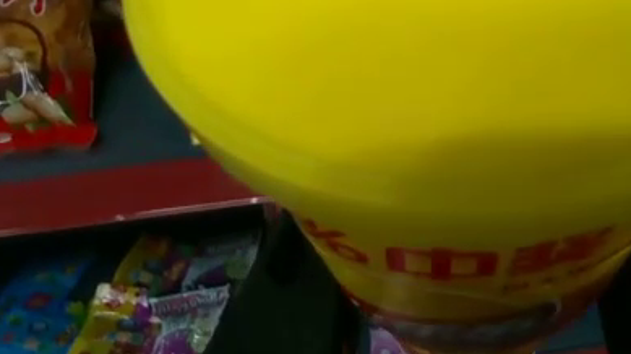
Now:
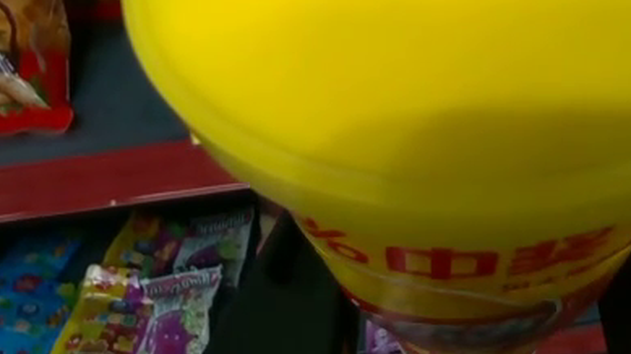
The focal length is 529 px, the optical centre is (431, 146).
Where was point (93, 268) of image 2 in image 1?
[102, 287]
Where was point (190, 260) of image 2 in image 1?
[198, 280]
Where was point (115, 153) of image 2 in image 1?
[135, 168]
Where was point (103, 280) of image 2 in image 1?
[112, 298]
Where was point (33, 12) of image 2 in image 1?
[62, 35]
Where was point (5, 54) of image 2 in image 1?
[36, 74]
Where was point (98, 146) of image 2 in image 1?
[119, 161]
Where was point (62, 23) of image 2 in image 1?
[88, 45]
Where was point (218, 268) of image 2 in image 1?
[225, 287]
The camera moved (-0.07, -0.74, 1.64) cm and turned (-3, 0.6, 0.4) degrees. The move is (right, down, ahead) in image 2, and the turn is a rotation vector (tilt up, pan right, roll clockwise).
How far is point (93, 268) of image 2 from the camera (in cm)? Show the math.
In image 1: (102, 287)
Lens distortion: small
Without the rotation = (102, 287) rotated by (3, -0.6, -0.4) degrees = (99, 261)
Disparity in y = 261 − 268 = -7 px, too small to triangulate
Estimated depth ≈ 72.2 cm
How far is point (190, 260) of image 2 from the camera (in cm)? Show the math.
In image 1: (198, 280)
Lens distortion: small
Without the rotation = (198, 280) rotated by (3, -0.6, -0.4) degrees = (195, 253)
Disparity in y = 253 − 260 = -7 px, too small to triangulate
Estimated depth ≈ 73.0 cm
